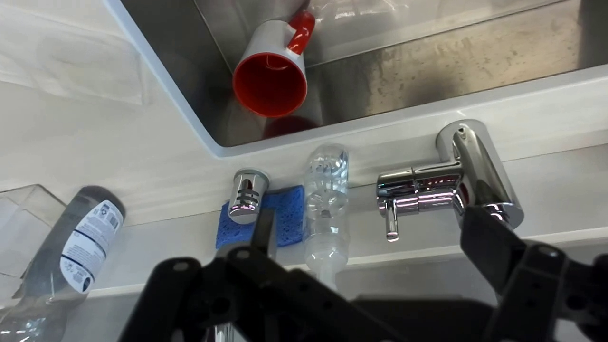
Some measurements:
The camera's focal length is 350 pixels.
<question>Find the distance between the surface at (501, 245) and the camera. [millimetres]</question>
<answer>128</answer>
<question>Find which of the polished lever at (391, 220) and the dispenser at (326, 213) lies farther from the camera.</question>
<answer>dispenser</answer>
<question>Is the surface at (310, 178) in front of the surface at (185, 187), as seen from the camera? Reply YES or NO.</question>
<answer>YES.</answer>
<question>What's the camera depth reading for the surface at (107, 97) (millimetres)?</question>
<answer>356</answer>
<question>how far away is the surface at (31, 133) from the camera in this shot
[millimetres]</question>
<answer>399</answer>
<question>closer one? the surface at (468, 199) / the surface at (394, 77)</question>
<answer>surface at (468, 199)</answer>
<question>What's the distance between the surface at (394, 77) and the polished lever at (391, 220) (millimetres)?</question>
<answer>209</answer>
